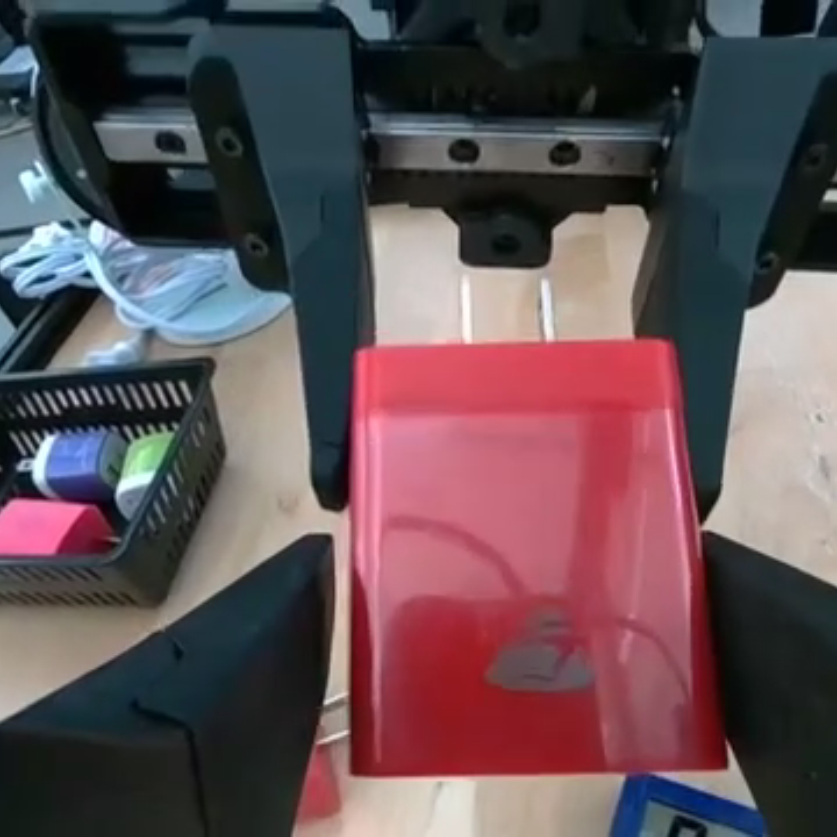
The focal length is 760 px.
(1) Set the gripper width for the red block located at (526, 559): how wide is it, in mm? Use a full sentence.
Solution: The true width of the red block located at (526, 559) is 45 mm.
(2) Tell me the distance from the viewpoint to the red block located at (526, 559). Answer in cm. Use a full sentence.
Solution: The z-distance from the camera to the red block located at (526, 559) is 9.6 cm.
